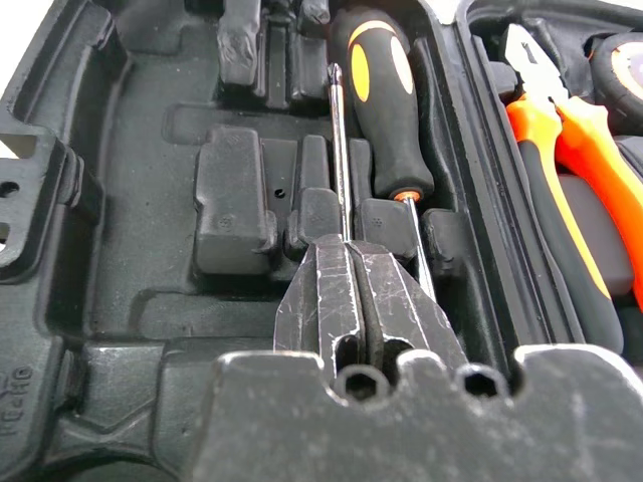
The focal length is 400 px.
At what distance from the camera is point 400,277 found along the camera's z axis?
0.251 feet

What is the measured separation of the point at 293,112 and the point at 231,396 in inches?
4.92

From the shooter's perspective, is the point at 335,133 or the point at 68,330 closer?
the point at 68,330

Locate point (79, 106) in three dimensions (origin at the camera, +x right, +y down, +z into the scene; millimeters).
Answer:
(-72, -40, 119)

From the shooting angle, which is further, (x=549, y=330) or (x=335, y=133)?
(x=335, y=133)

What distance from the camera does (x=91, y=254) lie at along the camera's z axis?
4.42 inches

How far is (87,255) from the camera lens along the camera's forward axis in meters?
0.111

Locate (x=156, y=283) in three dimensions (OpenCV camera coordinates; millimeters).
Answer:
(-46, 13, 113)

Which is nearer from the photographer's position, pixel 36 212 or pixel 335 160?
pixel 36 212

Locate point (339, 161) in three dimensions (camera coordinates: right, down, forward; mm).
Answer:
(7, -24, 125)

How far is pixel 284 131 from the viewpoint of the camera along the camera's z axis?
14.9 cm

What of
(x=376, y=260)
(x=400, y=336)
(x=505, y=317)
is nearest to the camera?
(x=400, y=336)

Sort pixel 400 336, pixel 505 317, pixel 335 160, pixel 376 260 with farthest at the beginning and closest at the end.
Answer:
pixel 335 160 > pixel 505 317 > pixel 376 260 > pixel 400 336

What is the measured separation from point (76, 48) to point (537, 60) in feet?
0.564

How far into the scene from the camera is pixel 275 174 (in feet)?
0.414

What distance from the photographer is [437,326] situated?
0.065 metres

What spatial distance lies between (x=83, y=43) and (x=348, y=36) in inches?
3.80

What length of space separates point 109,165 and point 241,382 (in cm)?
10.6

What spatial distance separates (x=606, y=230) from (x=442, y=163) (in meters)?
0.063

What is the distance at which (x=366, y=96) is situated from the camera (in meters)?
0.144

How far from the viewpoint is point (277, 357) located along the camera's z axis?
5.3 cm

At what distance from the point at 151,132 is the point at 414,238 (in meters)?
0.096

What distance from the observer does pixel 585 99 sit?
6.45 inches
